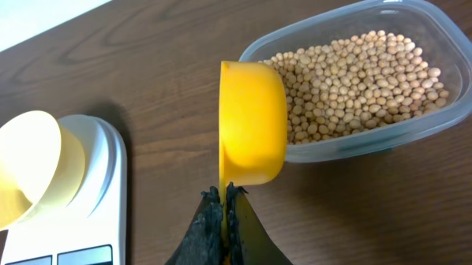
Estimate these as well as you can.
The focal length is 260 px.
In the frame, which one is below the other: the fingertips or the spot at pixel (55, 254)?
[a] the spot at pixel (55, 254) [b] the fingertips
[a] the spot at pixel (55, 254)
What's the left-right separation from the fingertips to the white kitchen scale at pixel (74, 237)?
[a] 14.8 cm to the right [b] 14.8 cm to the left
[b] 14.8 cm to the left
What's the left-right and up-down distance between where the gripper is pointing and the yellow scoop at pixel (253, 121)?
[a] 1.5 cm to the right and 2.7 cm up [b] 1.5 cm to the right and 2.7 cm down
[a] 1.5 cm to the right and 2.7 cm up
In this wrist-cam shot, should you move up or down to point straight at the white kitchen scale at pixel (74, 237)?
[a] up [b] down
[b] down
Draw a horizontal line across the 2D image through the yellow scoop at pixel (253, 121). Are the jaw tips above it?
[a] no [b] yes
[a] no
